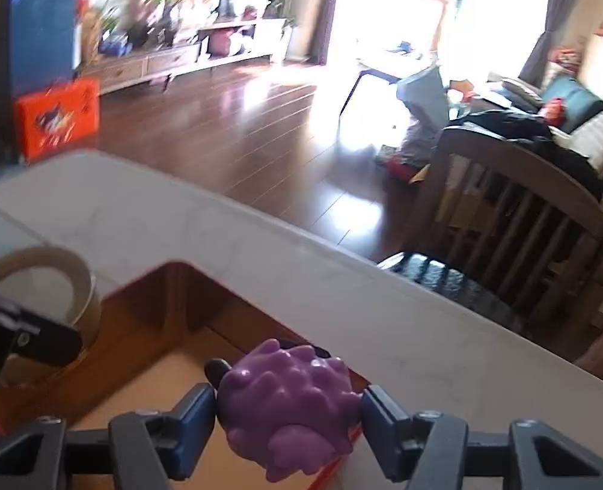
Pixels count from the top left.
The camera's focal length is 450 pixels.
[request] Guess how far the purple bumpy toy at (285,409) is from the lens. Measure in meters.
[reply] 0.119 m from the camera.
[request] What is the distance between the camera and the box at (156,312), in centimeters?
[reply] 33.2 cm, roughly.
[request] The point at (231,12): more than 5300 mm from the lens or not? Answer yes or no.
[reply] no
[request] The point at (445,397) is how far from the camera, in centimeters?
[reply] Looks like 34.5 cm.
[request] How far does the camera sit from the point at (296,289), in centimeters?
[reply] Looks like 41.9 cm.
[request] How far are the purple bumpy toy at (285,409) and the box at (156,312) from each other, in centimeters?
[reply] Straight line: 23.9 cm.
